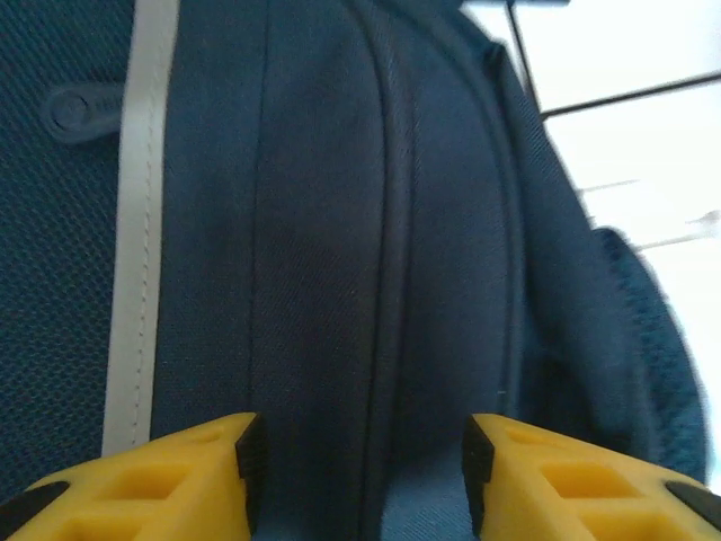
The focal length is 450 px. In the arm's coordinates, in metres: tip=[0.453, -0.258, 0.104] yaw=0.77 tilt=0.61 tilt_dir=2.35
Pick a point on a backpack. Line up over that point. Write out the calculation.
Backpack: pixel (356, 253)
Spot straight below the gripper: (365, 433)
Offset right in the picture: about -0.001 m
Offset up in the picture: about 0.039 m
Picture right, in the arm's axes = (cos(yaw), sin(yaw)) = (cos(0.77), sin(0.77)) = (0.718, 0.696)
Picture up, in the arm's axes = (-sin(yaw), cos(yaw)) = (-0.696, 0.718)
Move = offset right * picture right + offset up * picture up = -0.001 * (0.718, 0.696) + 0.039 * (-0.696, 0.718) = (-0.028, 0.027) m
New position = tip + move = (0.453, -0.258) + (-0.028, 0.027) = (0.425, -0.231) m
Length of the move = sqrt((-0.028)^2 + 0.027^2) = 0.039 m
Lined up to begin with (within 0.02 m)? 0.039 >= 0.02, so no
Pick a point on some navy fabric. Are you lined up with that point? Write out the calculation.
Navy fabric: pixel (59, 191)
Spot straight below the gripper: (365, 433)
Offset right in the picture: about -0.068 m
Offset up in the picture: about 0.053 m
Picture right, in the arm's axes = (cos(yaw), sin(yaw)) = (cos(0.77), sin(0.77)) = (0.718, 0.696)
Picture up, in the arm's axes = (-sin(yaw), cos(yaw)) = (-0.696, 0.718)
Move = offset right * picture right + offset up * picture up = -0.068 * (0.718, 0.696) + 0.053 * (-0.696, 0.718) = (-0.086, -0.009) m
New position = tip + move = (0.453, -0.258) + (-0.086, -0.009) = (0.367, -0.267) m
Length of the move = sqrt((-0.086)^2 + (-0.009)^2) = 0.086 m
Lined up (within 0.02 m)? 0.086 >= 0.02, so no
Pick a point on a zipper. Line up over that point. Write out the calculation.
Zipper: pixel (79, 113)
Spot straight below the gripper: (365, 433)
Offset right in the picture: about -0.063 m
Offset up in the picture: about 0.070 m
Picture right, in the arm's axes = (cos(yaw), sin(yaw)) = (cos(0.77), sin(0.77)) = (0.718, 0.696)
Picture up, in the arm's axes = (-sin(yaw), cos(yaw)) = (-0.696, 0.718)
Move = offset right * picture right + offset up * picture up = -0.063 * (0.718, 0.696) + 0.070 * (-0.696, 0.718) = (-0.094, 0.006) m
New position = tip + move = (0.453, -0.258) + (-0.094, 0.006) = (0.359, -0.252) m
Length of the move = sqrt((-0.094)^2 + 0.006^2) = 0.094 m
Lined up to begin with (within 0.02 m)? 0.094 >= 0.02, so no
